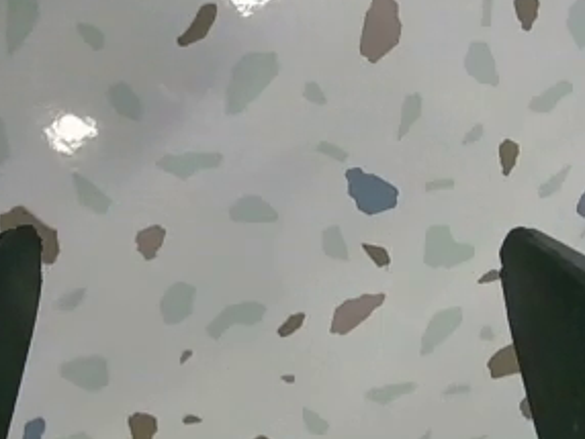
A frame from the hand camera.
Estimate how far from the lens the spot at pixel (213, 197) is. Give it in centimeters. Just the number.
23.6

Depth reading at the spot at pixel (543, 413)? Give it in centimeters. Just the number.
13.2

Of the spot at pixel (201, 21) and the spot at pixel (545, 172), which lies nearer to the camera?
spot at pixel (201, 21)

i need the depth for the spot at pixel (252, 174)
Give it in centimeters. Just the number.
23.7

Depth to the spot at pixel (256, 307), please. Give it in centimeters. Just the number.
25.8

Give me the range from the camera to the spot at pixel (371, 131). Give it in centimeters. Just the number.
24.5

What's the spatial distance between the spot at pixel (213, 197) and the spot at pixel (543, 413)? Give it in centimeters. Just the number.
12.7

